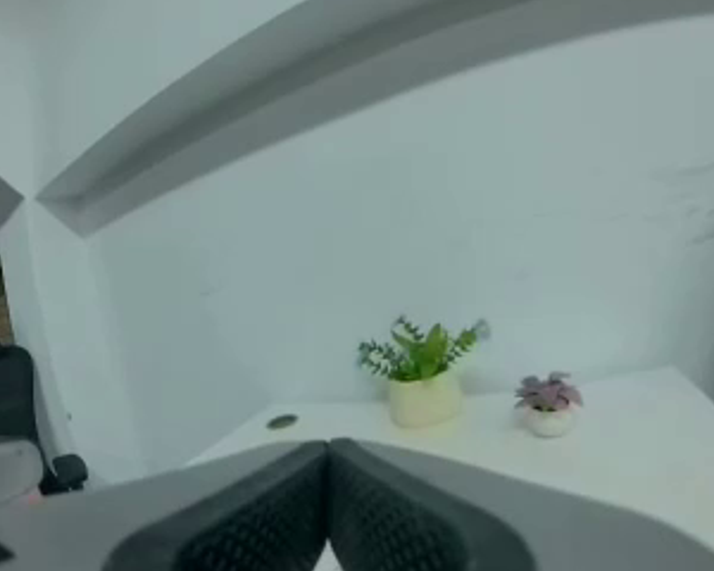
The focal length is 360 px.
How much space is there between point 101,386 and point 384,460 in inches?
50.85

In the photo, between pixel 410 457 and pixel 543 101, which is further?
pixel 543 101

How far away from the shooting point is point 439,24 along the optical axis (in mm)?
573

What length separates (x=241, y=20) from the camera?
53.2cm

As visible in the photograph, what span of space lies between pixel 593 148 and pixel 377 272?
0.443 m

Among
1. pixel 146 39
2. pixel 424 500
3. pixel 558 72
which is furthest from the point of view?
pixel 146 39

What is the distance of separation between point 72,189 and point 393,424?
1177 millimetres

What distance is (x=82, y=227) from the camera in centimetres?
103.0

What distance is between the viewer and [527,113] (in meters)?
0.553

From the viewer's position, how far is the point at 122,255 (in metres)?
0.964

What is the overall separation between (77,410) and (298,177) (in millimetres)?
1021

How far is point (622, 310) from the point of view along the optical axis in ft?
1.791

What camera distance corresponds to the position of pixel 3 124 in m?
0.785

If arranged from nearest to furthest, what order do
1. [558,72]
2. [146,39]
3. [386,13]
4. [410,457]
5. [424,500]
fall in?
1. [424,500]
2. [410,457]
3. [558,72]
4. [386,13]
5. [146,39]

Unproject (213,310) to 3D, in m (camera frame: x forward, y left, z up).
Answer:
(0.851, 0.358, -0.066)

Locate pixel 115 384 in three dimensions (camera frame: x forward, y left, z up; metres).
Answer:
(1.062, 0.823, -0.354)

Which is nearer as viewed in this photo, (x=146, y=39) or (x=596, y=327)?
(x=596, y=327)

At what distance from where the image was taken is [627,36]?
0.465 meters

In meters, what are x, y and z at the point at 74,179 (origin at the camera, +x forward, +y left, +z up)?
(0.879, 0.861, 0.318)

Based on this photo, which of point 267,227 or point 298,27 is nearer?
point 298,27

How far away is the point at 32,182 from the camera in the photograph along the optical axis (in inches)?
34.60

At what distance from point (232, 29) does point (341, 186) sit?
0.368 metres

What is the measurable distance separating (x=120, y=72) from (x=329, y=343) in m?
0.812
